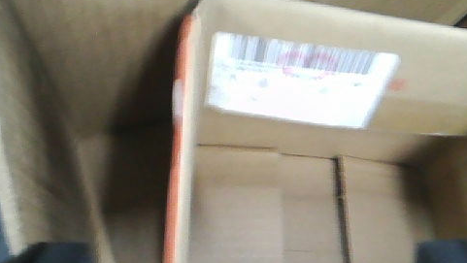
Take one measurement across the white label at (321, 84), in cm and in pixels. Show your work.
Actual span ~ 9.7 cm
Edge pixels: (210, 70), (383, 92)
Span in the image = sqrt((383 - 210)**2 + (92 - 70)**2) = 174 px
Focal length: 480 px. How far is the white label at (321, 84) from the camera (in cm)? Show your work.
Depth = focal length * actual span / span in the image = 480 * 9.7 / 174 = 26.8 cm
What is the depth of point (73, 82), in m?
0.251
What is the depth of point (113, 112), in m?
0.303
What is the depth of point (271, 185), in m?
0.343
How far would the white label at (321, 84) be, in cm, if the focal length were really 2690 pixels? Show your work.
Depth = focal length * actual span / span in the image = 2690 * 9.7 / 174 = 150.0 cm
